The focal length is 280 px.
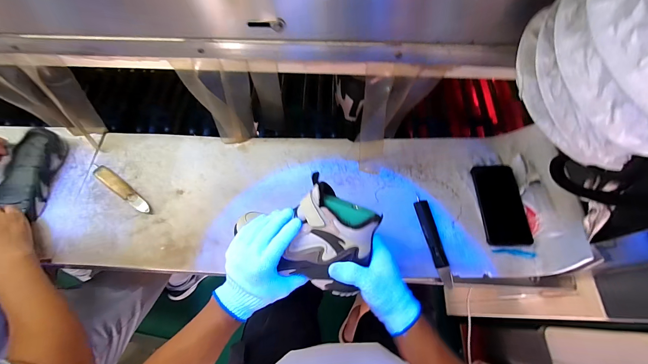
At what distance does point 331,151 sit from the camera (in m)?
0.62

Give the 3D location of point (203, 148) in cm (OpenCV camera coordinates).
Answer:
(-27.1, -7.5, 63.4)

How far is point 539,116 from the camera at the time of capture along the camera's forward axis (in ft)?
1.10

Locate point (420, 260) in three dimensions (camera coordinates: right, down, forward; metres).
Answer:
(0.181, 0.147, 0.526)

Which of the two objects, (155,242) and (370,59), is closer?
(370,59)

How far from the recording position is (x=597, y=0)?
247 mm

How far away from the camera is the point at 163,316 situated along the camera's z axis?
1091 mm

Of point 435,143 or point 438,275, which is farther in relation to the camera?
point 435,143

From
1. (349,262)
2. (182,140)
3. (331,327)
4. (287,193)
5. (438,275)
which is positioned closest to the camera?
(349,262)

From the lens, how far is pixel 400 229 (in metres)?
0.55

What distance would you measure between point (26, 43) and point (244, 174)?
40.9 centimetres

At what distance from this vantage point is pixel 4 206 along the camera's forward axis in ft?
1.74

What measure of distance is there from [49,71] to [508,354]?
130.8 centimetres

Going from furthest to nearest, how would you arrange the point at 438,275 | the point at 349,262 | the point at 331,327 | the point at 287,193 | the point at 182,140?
the point at 331,327
the point at 182,140
the point at 287,193
the point at 438,275
the point at 349,262

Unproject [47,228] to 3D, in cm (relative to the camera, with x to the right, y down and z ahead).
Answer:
(-56.3, 9.5, 57.1)

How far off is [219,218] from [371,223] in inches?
12.21

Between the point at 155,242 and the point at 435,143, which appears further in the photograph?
the point at 435,143

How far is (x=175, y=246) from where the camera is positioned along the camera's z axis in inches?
21.32

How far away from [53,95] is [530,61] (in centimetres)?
78.8

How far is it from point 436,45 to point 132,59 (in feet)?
1.61

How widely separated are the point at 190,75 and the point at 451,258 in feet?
1.88

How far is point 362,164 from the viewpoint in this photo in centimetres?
60.5

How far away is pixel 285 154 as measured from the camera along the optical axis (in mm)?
623
